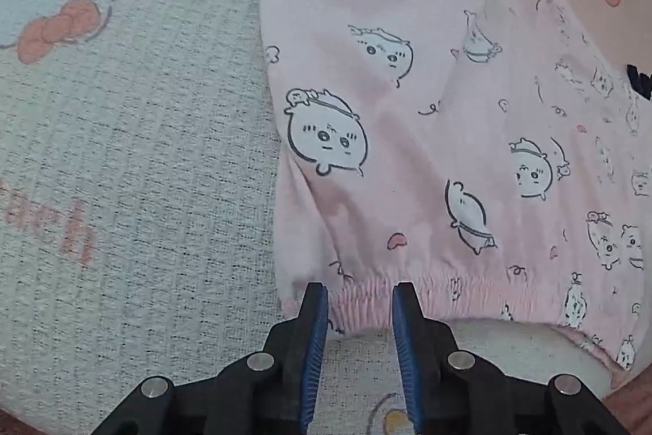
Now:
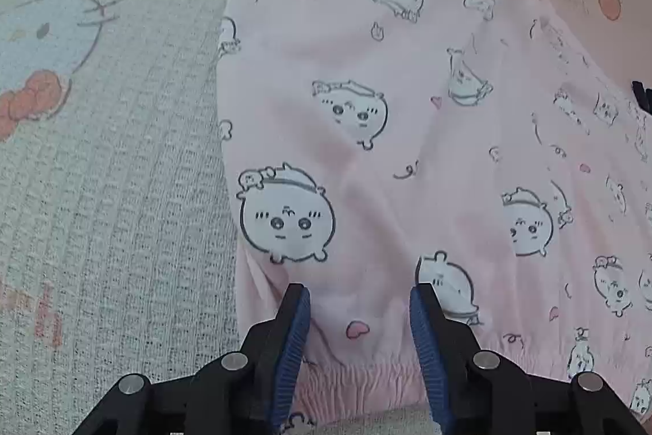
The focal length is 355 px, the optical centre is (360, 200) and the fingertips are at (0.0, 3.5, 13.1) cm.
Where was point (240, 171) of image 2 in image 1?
[288, 89]
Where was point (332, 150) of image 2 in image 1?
[366, 83]
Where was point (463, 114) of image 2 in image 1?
[476, 68]
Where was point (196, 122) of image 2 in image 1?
[238, 51]
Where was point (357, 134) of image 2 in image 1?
[387, 72]
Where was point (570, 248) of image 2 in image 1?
[566, 198]
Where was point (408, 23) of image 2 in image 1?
out of view
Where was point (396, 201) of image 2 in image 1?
[422, 132]
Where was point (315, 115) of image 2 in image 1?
[351, 51]
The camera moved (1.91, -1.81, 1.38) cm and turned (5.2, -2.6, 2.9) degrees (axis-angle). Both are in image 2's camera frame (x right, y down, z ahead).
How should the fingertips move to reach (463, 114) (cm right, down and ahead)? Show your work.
Match in image 1: (476, 68)
Lens distortion: too large to triangulate
Depth ≈ 19.6 cm
Right of the camera ≈ 6.0 cm
Down from the camera ≈ -5.0 cm
Offset = (right, down, depth) - fingertips = (6.0, -5.0, 19.6) - (0.0, 3.5, 13.1) = (6.0, -8.5, 6.5) cm
Between the fingers? no
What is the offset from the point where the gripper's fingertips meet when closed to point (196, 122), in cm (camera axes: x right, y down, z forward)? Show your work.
Match in image 1: (238, 51)
Lens distortion: noticeable, but triangulation still works here
Without the rotation = (238, 51) rotated by (-5.2, 2.6, -2.9) degrees = (253, 95)
Shift in x = 253 - 196 = 57 px
Pixels from centre = 253 - 360 = -107 px
Depth = (focal length × move right - pixels from centre × move ahead) / shift = (355 × 1.91 - (-107) × 1.38) / 57 = (678.05 - (-147.66)) / 57 = 825.71 / 57 = 14.5 cm
Right of the camera ≈ -7.4 cm
Down from the camera ≈ -3.5 cm
Offset = (right, down, depth) - fingertips = (-7.4, -3.5, 14.5) - (0.0, 3.5, 13.1) = (-7.4, -7.0, 1.4) cm
Between the fingers? no
